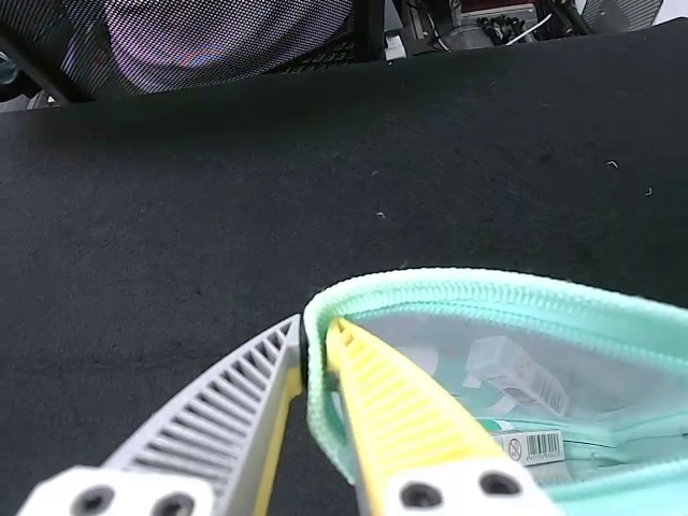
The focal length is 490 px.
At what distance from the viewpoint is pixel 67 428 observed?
0.939ft

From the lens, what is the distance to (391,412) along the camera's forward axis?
0.316ft

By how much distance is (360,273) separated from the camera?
30.2 cm

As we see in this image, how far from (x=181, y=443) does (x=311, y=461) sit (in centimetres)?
19.6

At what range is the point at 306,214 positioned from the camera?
1.058ft

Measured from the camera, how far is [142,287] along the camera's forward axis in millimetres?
315

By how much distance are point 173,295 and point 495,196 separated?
0.702ft

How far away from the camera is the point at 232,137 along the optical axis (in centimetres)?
35.2

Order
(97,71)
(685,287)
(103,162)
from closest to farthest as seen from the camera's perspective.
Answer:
(685,287), (103,162), (97,71)

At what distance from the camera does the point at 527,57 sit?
0.35 meters

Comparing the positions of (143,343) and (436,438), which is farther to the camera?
(143,343)

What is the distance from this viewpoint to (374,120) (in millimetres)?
344

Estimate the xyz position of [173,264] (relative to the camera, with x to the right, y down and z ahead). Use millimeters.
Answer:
(-103, 9, 319)

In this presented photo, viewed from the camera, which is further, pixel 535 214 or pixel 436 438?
pixel 535 214

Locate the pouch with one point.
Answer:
[516, 376]

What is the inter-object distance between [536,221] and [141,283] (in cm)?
25.3

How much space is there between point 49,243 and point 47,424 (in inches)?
4.70

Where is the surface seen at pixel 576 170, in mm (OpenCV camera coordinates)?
(156, -52, 314)
